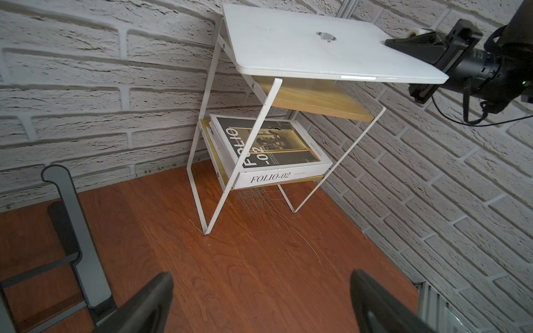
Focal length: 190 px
Input: Left of the end effector or right of it, where's the dark grey metal stand @ (91, 286)? Reply in plain English.
Output: Confirmed: left.
Input: What forward advance puts the fingertips level with the book @ (286, 155)? Reply in plain English.
Output: Approx. 32.1 cm.
Input: Gripper aimed at the book @ (286, 155), within 4.2 cm?
Output: No
Input: What depth does the camera see the dark grey metal stand @ (91, 286) at? Reply in plain English.
Output: 28.1 cm, roughly.
Input: In the gripper's own coordinates, how far up or down is the dark grey metal stand @ (91, 286) from its approach axis? Reply in plain English.
Output: Offset is 18.4 cm down.
